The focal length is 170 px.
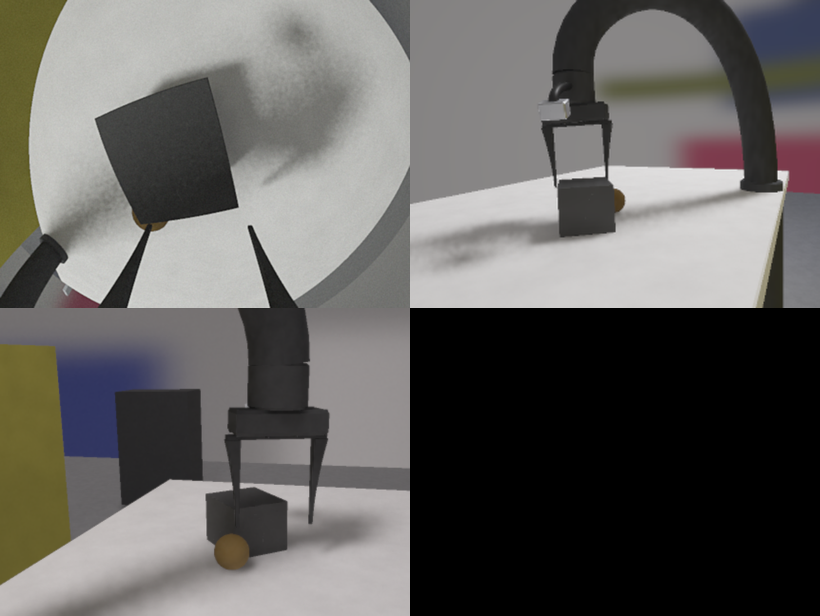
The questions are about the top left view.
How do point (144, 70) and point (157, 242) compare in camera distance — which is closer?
point (144, 70)

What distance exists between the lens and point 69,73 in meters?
0.140

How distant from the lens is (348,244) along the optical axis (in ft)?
0.748

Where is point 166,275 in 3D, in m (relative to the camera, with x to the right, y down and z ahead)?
(-0.069, 0.221, 0.243)

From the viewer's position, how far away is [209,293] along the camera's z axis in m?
0.264

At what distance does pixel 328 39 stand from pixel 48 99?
363mm

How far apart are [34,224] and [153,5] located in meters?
0.932

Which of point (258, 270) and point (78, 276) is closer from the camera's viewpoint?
point (258, 270)

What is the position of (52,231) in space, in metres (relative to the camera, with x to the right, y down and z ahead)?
(-0.340, 0.172, 0.232)

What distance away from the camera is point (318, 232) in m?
0.208

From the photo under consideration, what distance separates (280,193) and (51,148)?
0.319 m

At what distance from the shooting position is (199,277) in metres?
0.241

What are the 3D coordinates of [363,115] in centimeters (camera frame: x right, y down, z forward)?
(21.2, -5.1, 14.8)

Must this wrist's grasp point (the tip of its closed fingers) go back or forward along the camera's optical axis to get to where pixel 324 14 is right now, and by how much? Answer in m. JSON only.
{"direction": "back", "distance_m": 0.028}

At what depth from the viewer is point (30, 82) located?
0.856ft

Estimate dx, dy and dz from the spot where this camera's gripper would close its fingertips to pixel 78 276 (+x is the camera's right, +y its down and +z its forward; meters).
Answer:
(-0.368, 0.292, 0.154)

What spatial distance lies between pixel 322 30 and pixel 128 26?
21.5cm

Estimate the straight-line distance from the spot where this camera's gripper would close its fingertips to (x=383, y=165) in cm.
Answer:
31.8

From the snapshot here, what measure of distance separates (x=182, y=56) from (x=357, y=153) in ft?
0.827

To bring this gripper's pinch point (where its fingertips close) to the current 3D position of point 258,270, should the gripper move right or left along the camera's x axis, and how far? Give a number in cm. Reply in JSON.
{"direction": "right", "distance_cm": 9.9}

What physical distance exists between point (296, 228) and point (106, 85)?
0.305m

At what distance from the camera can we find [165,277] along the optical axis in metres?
0.246

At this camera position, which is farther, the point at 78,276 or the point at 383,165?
the point at 78,276

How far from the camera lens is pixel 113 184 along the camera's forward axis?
0.604ft

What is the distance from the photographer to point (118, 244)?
0.220m

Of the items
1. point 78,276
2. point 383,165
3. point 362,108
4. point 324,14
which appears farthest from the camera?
point 78,276

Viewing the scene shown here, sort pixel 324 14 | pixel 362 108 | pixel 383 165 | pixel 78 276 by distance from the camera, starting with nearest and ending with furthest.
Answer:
pixel 324 14 < pixel 362 108 < pixel 383 165 < pixel 78 276
